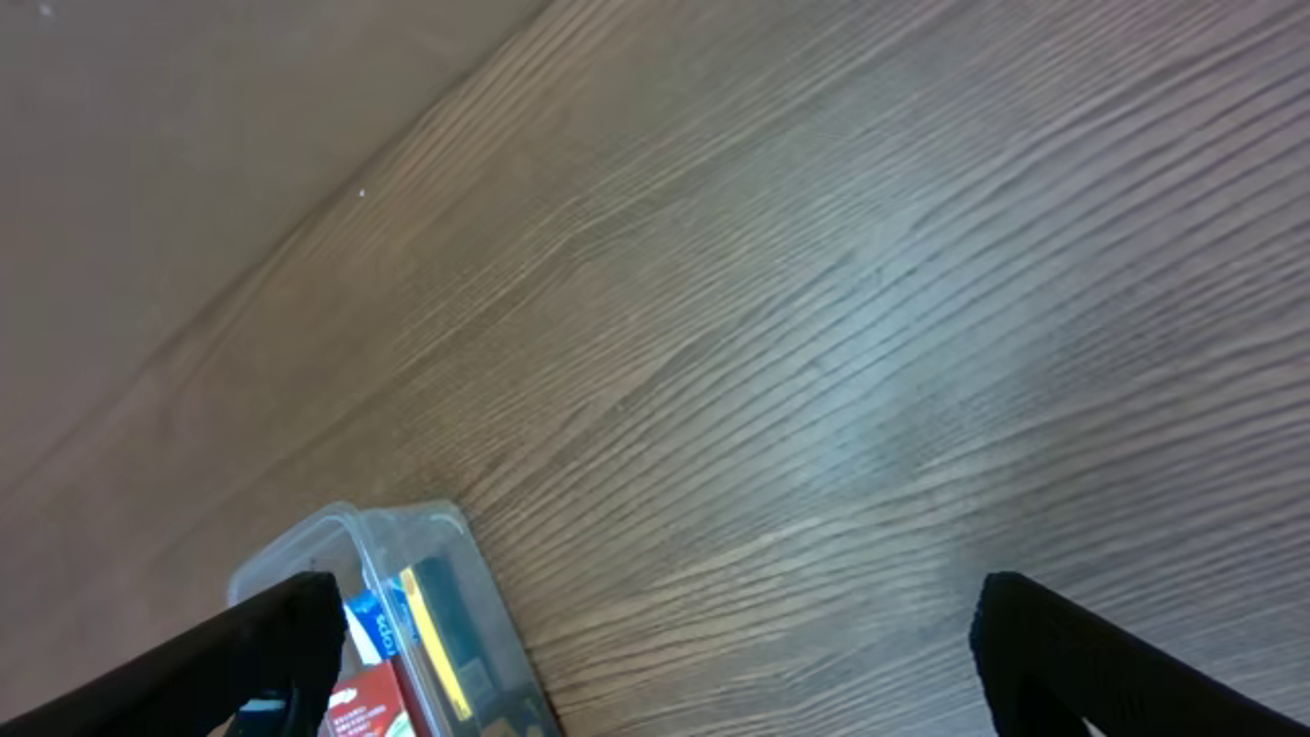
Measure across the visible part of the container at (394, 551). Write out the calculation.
Real size ≈ 19.0 cm
Edges: (297, 525), (539, 689)
Size in the image = √((539 − 297)² + (689 − 525)²) = 292 px
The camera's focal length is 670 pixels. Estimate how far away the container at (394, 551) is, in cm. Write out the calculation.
Depth = focal length × real size / size in the image = 670 × 19.0 / 292 = 43.6 cm
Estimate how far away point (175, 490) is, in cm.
61.8
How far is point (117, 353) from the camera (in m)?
0.619
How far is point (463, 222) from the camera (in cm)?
47.6
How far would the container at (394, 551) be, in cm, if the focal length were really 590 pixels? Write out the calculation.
Depth = focal length × real size / size in the image = 590 × 19.0 / 292 = 38.4 cm
